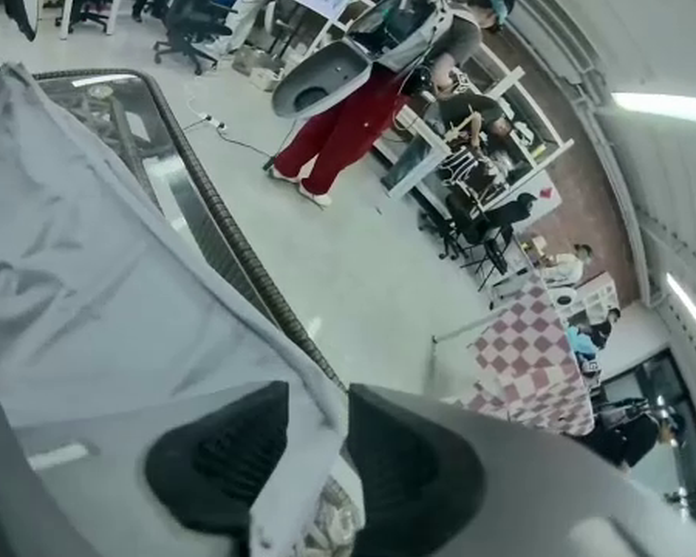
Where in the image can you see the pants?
(51, 276)

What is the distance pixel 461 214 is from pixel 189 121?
8.851ft

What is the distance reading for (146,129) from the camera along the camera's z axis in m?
0.162

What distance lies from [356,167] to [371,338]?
1789 millimetres

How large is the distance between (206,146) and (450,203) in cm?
248.8

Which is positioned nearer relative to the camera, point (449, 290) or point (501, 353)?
point (501, 353)

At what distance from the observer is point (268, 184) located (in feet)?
4.324

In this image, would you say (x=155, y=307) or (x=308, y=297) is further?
(x=308, y=297)

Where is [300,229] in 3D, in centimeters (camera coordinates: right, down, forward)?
(-27.6, -28.9, 132.9)

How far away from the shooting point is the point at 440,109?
5.993ft

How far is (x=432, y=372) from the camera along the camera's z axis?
1.532 m

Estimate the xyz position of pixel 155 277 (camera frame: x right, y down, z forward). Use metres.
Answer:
(-0.124, 0.001, 0.120)

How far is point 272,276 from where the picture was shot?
106.6 cm

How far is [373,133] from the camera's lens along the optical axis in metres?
1.078

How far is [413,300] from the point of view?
178.8cm

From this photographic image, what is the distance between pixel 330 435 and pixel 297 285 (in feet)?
3.330

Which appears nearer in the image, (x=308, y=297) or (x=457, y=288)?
(x=308, y=297)

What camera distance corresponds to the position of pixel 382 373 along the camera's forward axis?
4.058ft
